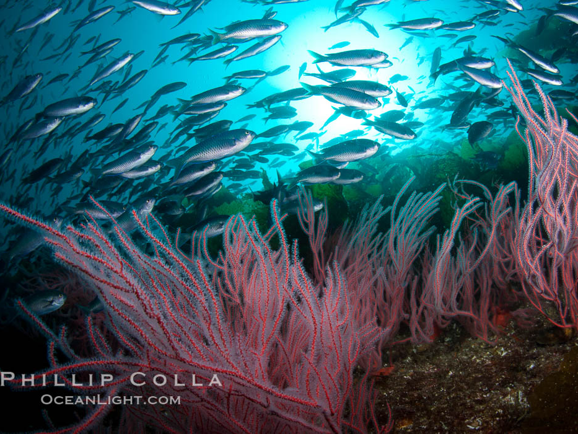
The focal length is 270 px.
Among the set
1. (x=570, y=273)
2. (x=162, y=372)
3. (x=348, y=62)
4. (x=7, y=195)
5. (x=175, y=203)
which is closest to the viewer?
(x=162, y=372)

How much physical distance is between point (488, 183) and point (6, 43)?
171 ft

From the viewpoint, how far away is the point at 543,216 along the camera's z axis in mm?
2116

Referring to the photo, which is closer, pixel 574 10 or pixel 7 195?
pixel 574 10

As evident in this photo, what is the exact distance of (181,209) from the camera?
511cm

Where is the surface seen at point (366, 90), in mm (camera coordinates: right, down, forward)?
(1774, -2882, 5958)

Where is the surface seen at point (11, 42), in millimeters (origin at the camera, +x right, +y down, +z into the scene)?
(-32875, -20746, 32898)

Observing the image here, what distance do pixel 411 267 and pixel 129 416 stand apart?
342cm

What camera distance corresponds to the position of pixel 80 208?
202 inches

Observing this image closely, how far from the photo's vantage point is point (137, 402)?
5.97 feet

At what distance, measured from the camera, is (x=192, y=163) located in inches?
187

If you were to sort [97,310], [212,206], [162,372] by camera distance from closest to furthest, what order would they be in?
[162,372], [97,310], [212,206]

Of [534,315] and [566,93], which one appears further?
[566,93]

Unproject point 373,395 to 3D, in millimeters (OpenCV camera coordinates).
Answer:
(730, 1530, 2254)

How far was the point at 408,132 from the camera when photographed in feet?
19.7

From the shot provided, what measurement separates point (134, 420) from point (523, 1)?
42.0m

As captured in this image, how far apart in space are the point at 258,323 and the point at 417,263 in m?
3.20

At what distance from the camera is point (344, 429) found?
1.97 metres

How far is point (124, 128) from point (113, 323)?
575cm

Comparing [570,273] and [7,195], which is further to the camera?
[7,195]

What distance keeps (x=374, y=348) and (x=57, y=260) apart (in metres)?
2.28

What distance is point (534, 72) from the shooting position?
5891 mm

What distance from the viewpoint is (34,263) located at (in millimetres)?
6677
